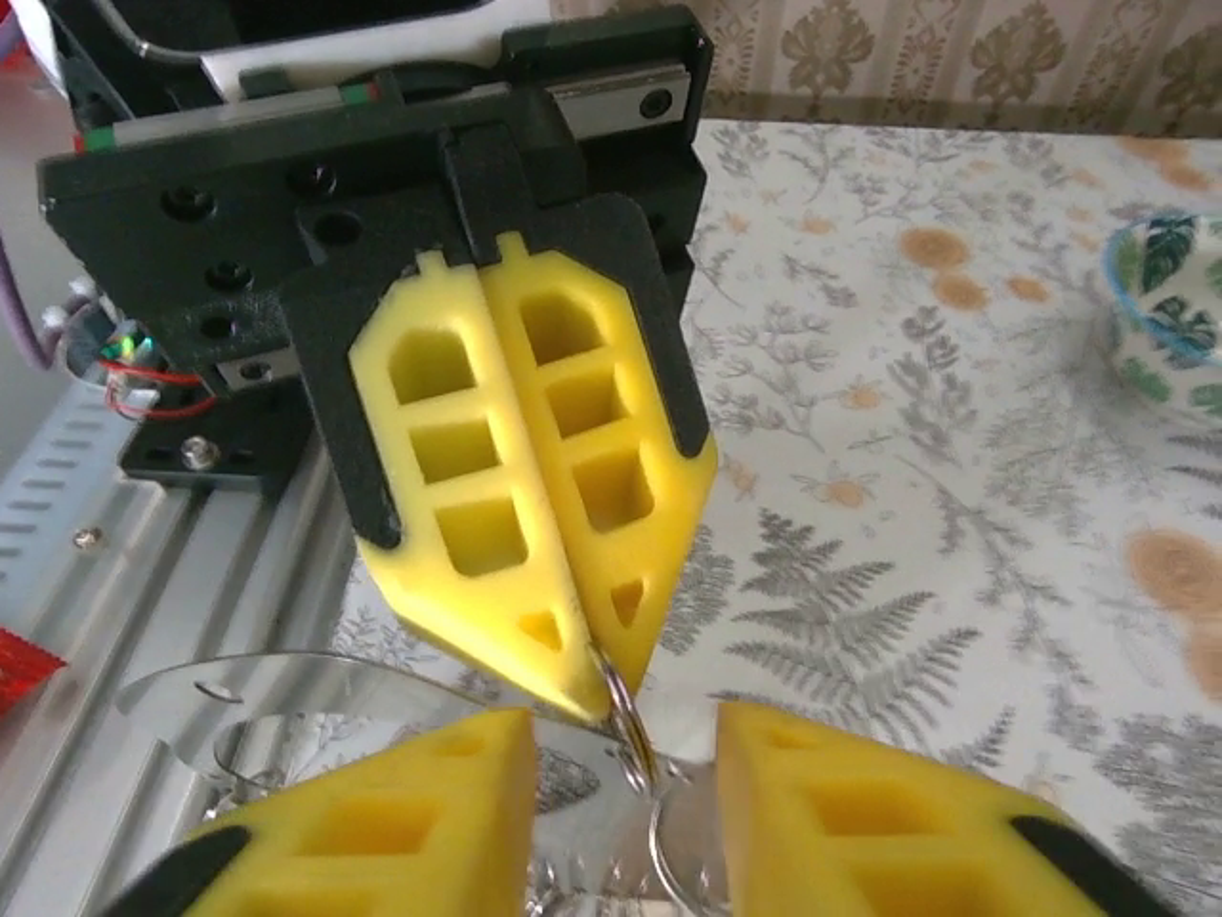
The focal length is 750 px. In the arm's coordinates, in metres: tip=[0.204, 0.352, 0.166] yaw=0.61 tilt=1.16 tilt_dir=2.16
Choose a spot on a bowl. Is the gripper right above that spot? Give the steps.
Bowl: pixel (1169, 306)
Going straight down, the gripper lands: below the picture
Error right in the picture ~ 0.279 m
Error up in the picture ~ 0.259 m
Picture right, in the arm's axes = (cos(yaw), sin(yaw)) = (cos(0.61), sin(0.61)) = (0.820, 0.573)
Picture up, in the arm's axes = (-sin(yaw), cos(yaw)) = (-0.573, 0.820)
Move = error right * picture right + error up * picture up = 0.279 * (0.820, 0.573) + 0.259 * (-0.573, 0.820) = (0.080, 0.372) m
New position = tip + move = (0.204, 0.352) + (0.080, 0.372) = (0.284, 0.724) m
Distance to move = sqrt(0.080**2 + 0.372**2) = 0.381 m
Lined up (within 0.02 m)? 0.381 >= 0.02, so no
